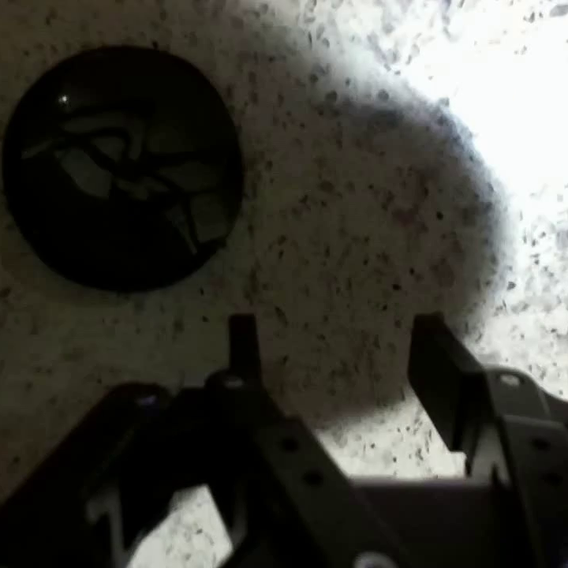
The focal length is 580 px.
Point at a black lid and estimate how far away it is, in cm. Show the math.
Position in the image: (122, 164)
Endpoints: (123, 46), (123, 291)
Size in the image = 291 - 46 = 245 px
Real size: about 7.5 cm
Distance = focal length * real size / size in the image = 580 * 7.5 / 245 = 17.8 cm
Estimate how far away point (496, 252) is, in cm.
19.1
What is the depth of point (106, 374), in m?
0.21
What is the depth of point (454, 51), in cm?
17.6
